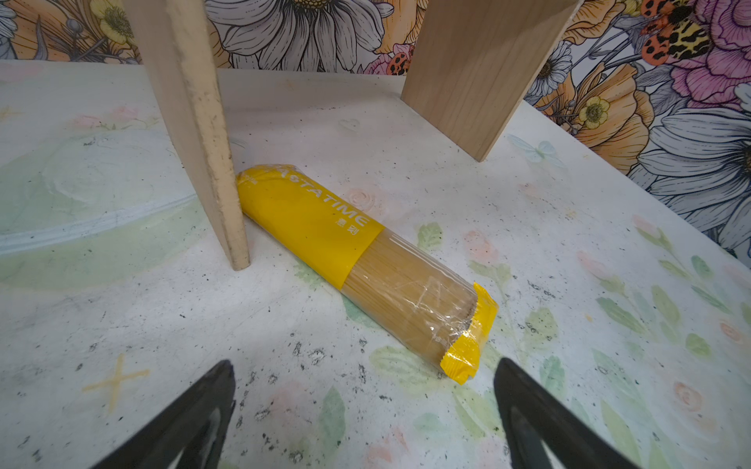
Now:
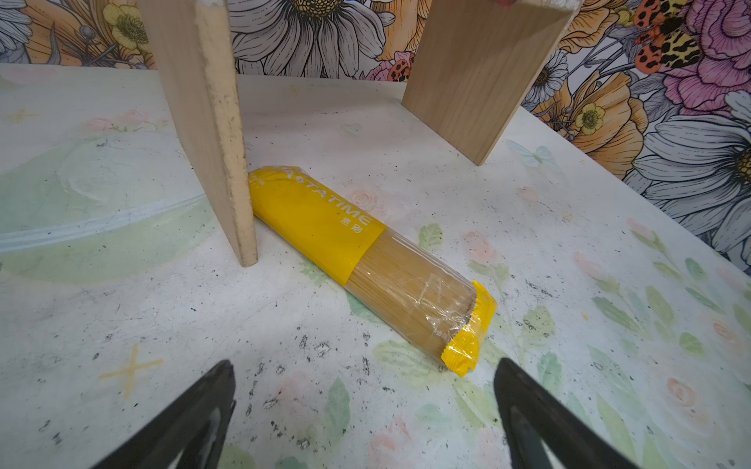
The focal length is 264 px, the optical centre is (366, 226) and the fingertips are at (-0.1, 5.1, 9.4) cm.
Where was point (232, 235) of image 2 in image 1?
[222, 238]
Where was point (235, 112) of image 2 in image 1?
[218, 111]
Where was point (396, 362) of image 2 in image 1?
[393, 369]
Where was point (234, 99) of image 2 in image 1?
[215, 97]
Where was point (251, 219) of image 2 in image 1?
[241, 221]
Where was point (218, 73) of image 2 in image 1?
[195, 68]
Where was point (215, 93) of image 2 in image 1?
[194, 90]
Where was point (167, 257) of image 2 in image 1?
[155, 261]
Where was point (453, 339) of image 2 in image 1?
[453, 345]
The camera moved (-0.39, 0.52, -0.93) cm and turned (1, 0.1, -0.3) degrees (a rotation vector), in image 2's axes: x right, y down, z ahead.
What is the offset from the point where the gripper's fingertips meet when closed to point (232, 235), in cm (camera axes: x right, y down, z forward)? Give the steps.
Same point in image 1: (222, 238)
Lens distortion: small
Without the rotation = (222, 238) rotated by (-1, -0.1, 0.3) degrees = (221, 242)
Disparity in x = 221 − 232 = -11 px
Pixels from centre = 221 − 366 = -145 px
Depth = (focal length × move right − pixels from centre × move ahead) ÷ disparity = (264 × (-0.39) − (-145) × (-0.93)) ÷ (-11) = (-102.96 − 134.85) ÷ (-11) = -237.81 ÷ (-11) = 21.6 cm
Right of the camera = (x − centre x) × depth ÷ focal length = (232 − 366) × 21.6 ÷ 264 = -11.0 cm
Down from the camera = (y − centre y) × depth ÷ focal length = (235 − 226) × 21.6 ÷ 264 = 0.7 cm
Offset = (right, down, depth) − fingertips = (-11.0, 0.7, 21.6) − (-0.1, 5.1, 9.4) = (-10.9, -4.4, 12.2) cm
Between the fingers? no
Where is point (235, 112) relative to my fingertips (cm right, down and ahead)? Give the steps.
Same point in image 1: (218, 111)
Lens distortion: small
Without the rotation = (218, 111) rotated by (-1, -0.1, 0.3) degrees = (219, 116)
Disparity in x = 219 − 235 = -16 px
Pixels from centre = 219 − 366 = -147 px
Depth = (focal length × move right − pixels from centre × move ahead) ÷ disparity = (264 × (-0.39) − (-147) × (-0.93)) ÷ (-16) = (-102.96 − 136.71) ÷ (-16) = -239.67 ÷ (-16) = 15.0 cm
Right of the camera ≈ -7.4 cm
Down from the camera ≈ -6.0 cm
Offset = (right, down, depth) − fingertips = (-7.4, -6.0, 15.0) − (-0.1, 5.1, 9.4) = (-7.3, -11.1, 5.6) cm
Between the fingers? no
